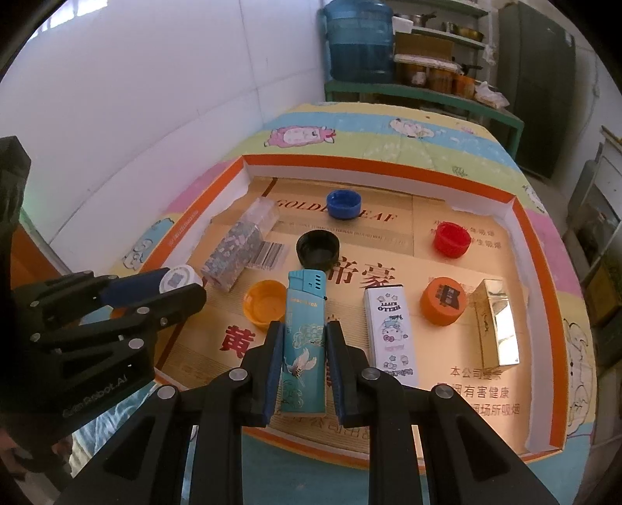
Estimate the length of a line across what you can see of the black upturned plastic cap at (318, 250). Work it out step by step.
True size ≈ 3.2 cm
Edge pixels: (297, 241), (338, 259)
Apparent size = sqrt((338 - 297)^2 + (259 - 241)^2) = 45 px
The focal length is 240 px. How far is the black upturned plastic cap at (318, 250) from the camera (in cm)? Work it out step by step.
Distance = focal length * true size / apparent size = 240 * 3.2 / 45 = 17.1 cm
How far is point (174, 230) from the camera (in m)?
0.176
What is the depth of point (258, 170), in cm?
25.3
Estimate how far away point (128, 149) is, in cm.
19.2
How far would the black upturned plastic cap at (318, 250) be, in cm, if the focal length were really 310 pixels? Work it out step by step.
Distance = focal length * true size / apparent size = 310 * 3.2 / 45 = 22.0 cm
